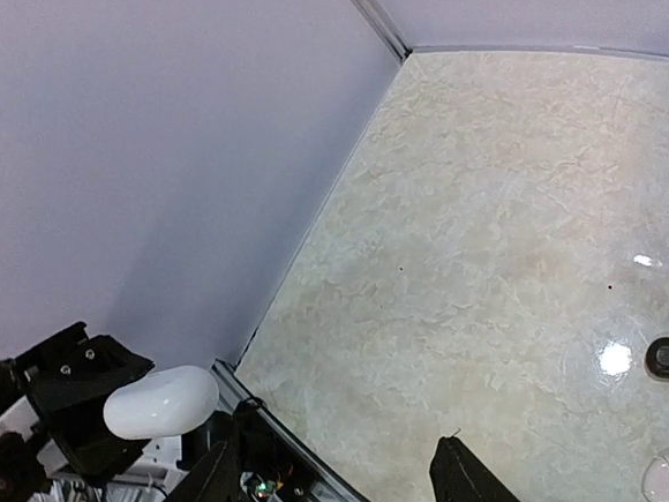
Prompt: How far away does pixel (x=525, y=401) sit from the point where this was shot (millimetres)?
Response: about 360 millimeters

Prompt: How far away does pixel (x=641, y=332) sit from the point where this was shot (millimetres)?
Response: about 310 millimeters

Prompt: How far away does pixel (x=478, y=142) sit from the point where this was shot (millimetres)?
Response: about 535 millimeters

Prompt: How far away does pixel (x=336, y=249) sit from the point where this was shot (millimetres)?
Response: about 621 millimeters

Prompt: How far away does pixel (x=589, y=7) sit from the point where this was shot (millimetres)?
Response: about 411 millimeters

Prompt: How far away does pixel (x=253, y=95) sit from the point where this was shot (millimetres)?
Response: about 590 millimeters

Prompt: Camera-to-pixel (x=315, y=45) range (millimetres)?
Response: about 637 millimeters

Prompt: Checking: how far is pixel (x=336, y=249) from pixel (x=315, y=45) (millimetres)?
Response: about 366 millimeters

